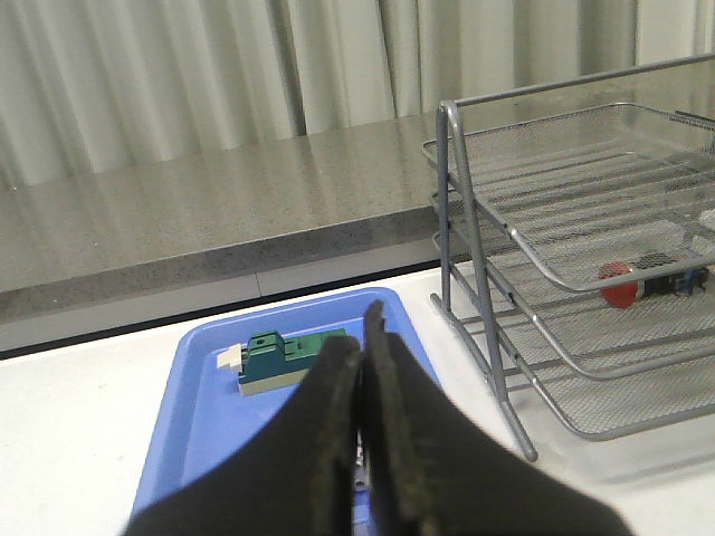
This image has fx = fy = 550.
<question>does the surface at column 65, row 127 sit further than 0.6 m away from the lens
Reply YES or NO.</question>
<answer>YES</answer>
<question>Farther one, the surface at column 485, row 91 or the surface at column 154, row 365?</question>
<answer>the surface at column 485, row 91</answer>
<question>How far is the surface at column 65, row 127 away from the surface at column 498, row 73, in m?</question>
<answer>~1.00 m</answer>
